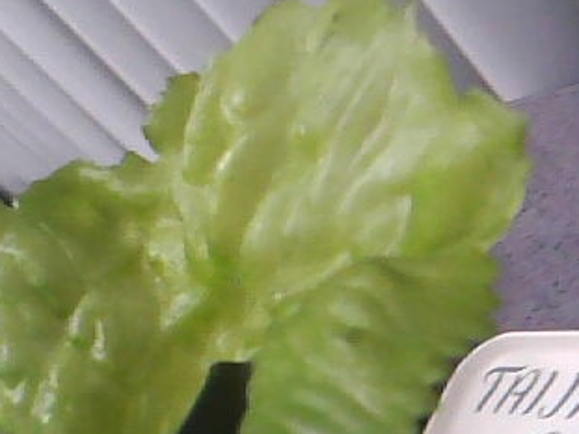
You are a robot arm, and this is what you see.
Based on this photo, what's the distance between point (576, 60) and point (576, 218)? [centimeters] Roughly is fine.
20 cm
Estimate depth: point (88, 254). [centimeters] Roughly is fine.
15 cm
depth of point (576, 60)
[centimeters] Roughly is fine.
74 cm
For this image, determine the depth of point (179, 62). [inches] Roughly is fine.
41 in
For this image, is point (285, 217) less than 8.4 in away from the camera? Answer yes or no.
yes
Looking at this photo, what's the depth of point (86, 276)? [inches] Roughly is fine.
6 in
